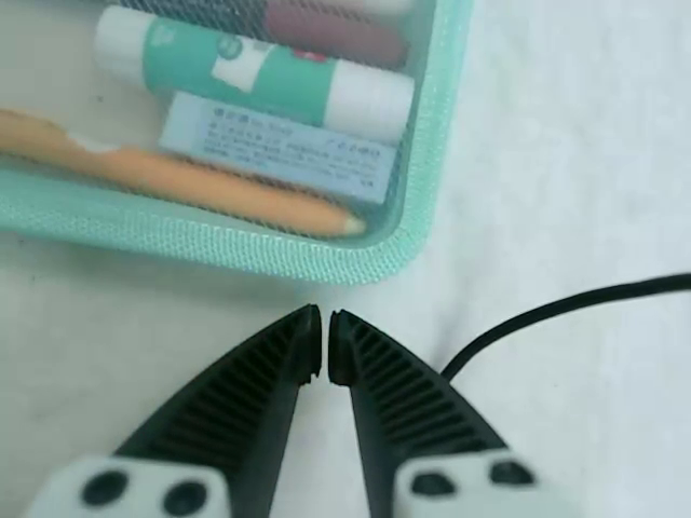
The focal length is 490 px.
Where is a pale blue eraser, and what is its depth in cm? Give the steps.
Location: (275, 146)
Opposite edges: (168, 120), (388, 177)
Apparent size = sqrt((388 - 168)^2 + (177 - 120)^2) = 227 px
Real size: about 7.5 cm
Depth = focal length * real size / apparent size = 490 * 7.5 / 227 = 16.2 cm
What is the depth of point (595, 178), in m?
0.203
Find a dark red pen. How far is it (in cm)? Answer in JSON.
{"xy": [337, 32], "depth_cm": 17.2}
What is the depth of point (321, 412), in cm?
17.5
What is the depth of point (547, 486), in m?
0.074
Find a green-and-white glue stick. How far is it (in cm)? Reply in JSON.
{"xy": [254, 73], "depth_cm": 15.6}
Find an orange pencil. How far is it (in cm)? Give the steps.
Location: (185, 189)
Opposite edges: (174, 199), (185, 161)
Apparent size = sqrt((185 - 174)^2 + (199 - 161)^2) = 40 px
Real size: about 1.3 cm
Depth = focal length * real size / apparent size = 490 * 1.3 / 40 = 15.9 cm
